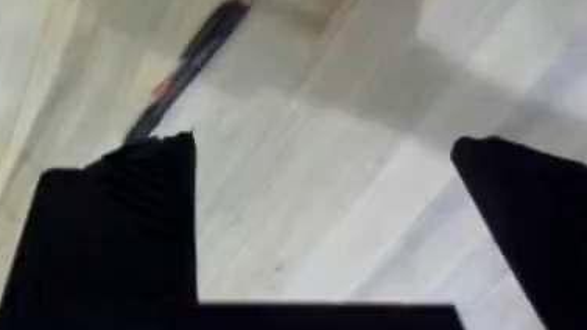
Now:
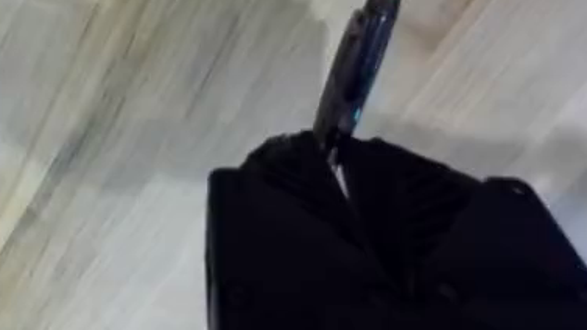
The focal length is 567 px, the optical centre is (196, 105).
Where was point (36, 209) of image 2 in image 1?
[28, 151]
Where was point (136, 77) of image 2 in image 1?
[86, 55]
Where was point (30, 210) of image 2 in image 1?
[24, 151]
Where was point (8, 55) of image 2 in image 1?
out of view
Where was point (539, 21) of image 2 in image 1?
[413, 6]
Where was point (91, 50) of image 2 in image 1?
[51, 36]
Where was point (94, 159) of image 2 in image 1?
[64, 115]
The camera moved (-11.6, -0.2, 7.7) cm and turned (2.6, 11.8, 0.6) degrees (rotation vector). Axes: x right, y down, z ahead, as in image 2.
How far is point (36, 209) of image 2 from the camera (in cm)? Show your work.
Match in image 1: (28, 151)
Lens distortion: small
Corrected for the turn = (28, 151) rotated by (-2.6, -11.8, -0.6) degrees = (-110, 185)
Parallax in x = -110 - 36 = -146 px
Pixels from centre = -110 - 196 = -306 px
Depth = (focal length * move right - pixels from centre * move ahead) / parallax = (567 * (-11.6) - (-306) * 7.7) / (-146) = (-6577.2 - (-2356.2)) / (-146) = -4221 / (-146) = 28.9 cm
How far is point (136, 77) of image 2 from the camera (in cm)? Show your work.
Match in image 1: (86, 55)
Lens distortion: small
Corrected for the turn = (86, 55) rotated by (-2.6, -11.8, -0.6) degrees = (-42, 80)
Parallax in x = -42 - 136 = -178 px
Pixels from centre = -42 - 196 = -238 px
Depth = (focal length * move right - pixels from centre * move ahead) / parallax = (567 * (-11.6) - (-238) * 7.7) / (-178) = (-6577.2 - (-1832.6)) / (-178) = -4744.6 / (-178) = 26.7 cm
